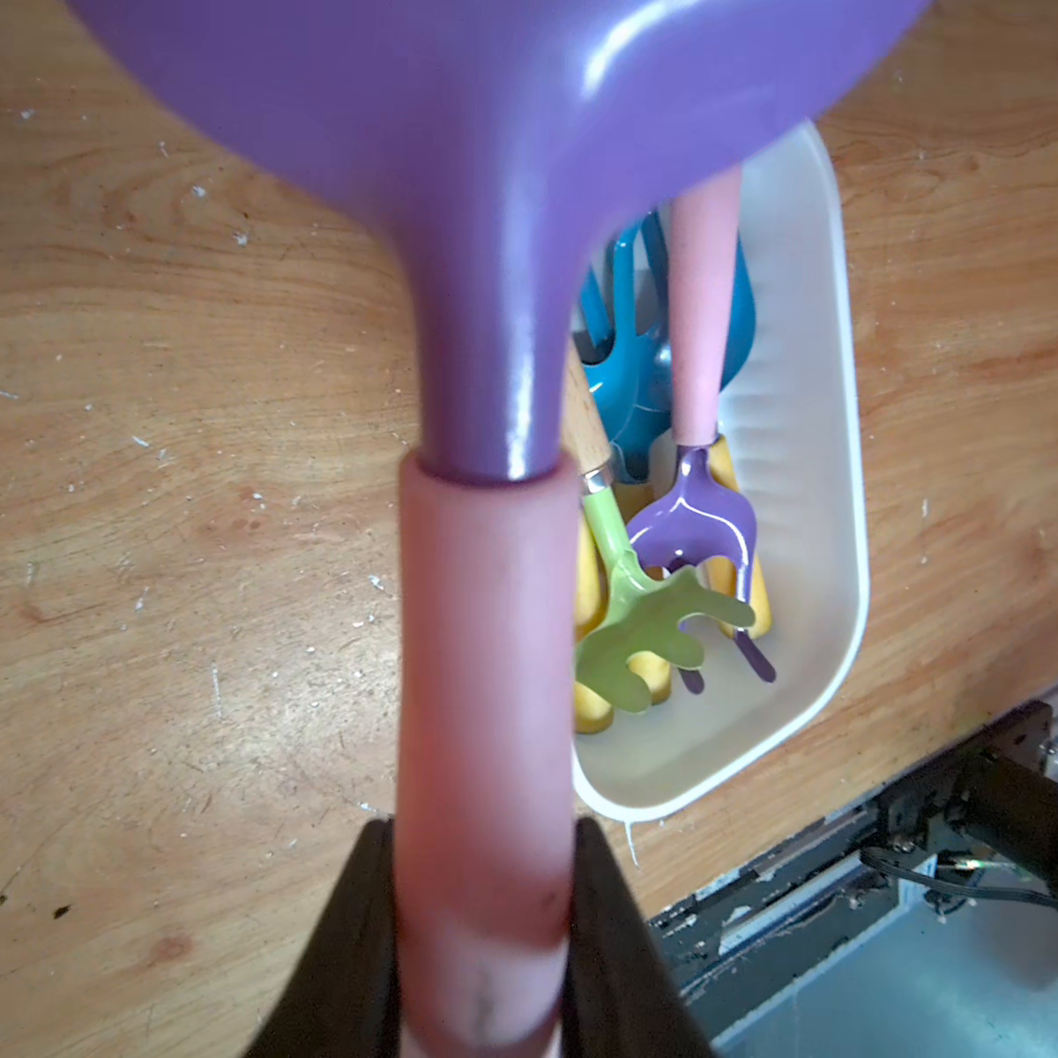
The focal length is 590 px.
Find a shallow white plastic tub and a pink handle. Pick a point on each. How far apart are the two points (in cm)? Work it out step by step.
Shallow white plastic tub: pixel (673, 751), depth ≈ 26.4 cm
Pink handle: pixel (479, 979), depth ≈ 6.7 cm
Offset in the image plane ≈ 10.2 cm
Depth offset = 26.4 - 6.7 = 19.7 cm
Distance = √(offset in the image plane² + depth offset²) = √(10.2² + 19.7²) = 22.2 cm
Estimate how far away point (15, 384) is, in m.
0.188
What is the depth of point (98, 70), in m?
0.182
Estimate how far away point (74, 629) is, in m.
0.207
